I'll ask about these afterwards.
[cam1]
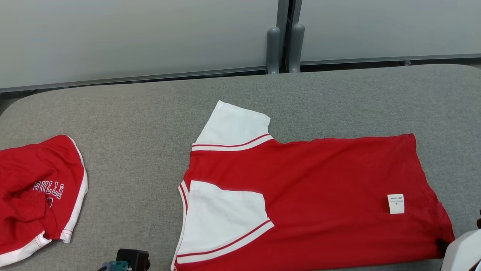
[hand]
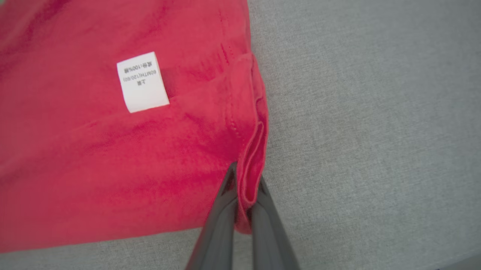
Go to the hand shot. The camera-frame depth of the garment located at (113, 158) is 12.5 centimeters.
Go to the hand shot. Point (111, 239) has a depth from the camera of 12.8 centimeters.
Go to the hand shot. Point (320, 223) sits 12.5 centimeters from the camera.
